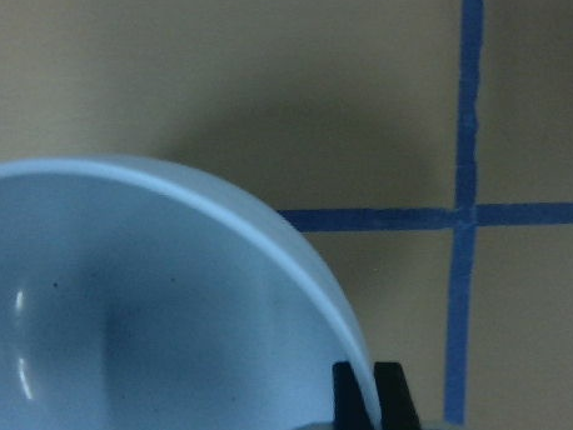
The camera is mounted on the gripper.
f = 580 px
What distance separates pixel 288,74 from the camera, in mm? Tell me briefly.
Pixel 288,74 appears at a camera distance of 247 millimetres.

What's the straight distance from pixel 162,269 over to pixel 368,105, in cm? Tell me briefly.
Taking depth into account, pixel 162,269 and pixel 368,105 are 11.2 centimetres apart.

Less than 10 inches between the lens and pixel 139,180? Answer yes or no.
Yes.

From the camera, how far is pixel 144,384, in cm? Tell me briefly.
From the viewpoint of this photo, pixel 144,384 is 20.9 centimetres away.

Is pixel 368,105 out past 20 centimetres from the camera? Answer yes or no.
Yes.

